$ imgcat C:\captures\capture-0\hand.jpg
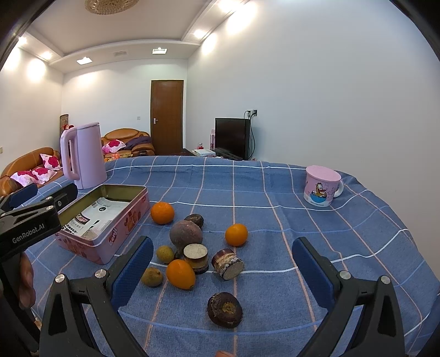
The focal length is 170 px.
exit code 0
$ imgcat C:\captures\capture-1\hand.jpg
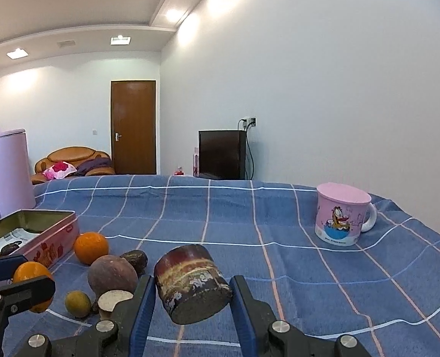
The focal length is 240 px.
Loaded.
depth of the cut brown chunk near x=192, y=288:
9.3 centimetres
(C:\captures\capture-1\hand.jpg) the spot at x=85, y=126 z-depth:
372.9 centimetres
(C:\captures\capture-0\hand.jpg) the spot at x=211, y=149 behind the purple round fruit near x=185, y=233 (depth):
231.2 centimetres
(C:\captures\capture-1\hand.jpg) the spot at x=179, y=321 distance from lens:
9.5 centimetres
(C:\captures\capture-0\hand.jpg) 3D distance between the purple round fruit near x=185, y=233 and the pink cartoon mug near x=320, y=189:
33.1 centimetres
